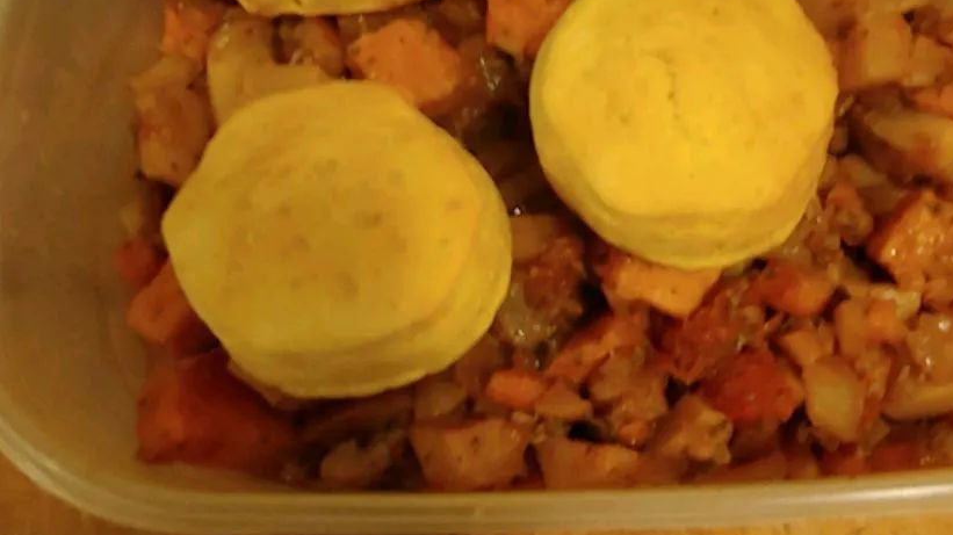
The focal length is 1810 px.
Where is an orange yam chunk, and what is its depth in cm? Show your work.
Pixel: (209, 419)
Edges: (141, 393), (293, 450)
Apparent span = √((293 - 141)² + (450 - 393)²) = 162 px
True span ≈ 3.2 cm
Depth = focal length × true span / apparent span = 1810 × 3.2 / 162 = 35.8 cm
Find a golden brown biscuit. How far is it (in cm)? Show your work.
Pixel: (340, 241)
Edges: (177, 200), (507, 283)
Apparent span = √((507 - 177)² + (283 - 200)²) = 340 px
True span ≈ 6.1 cm
Depth = focal length × true span / apparent span = 1810 × 6.1 / 340 = 32.5 cm
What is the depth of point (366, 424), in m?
0.350
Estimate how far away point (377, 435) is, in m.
0.348
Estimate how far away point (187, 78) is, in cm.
37.9
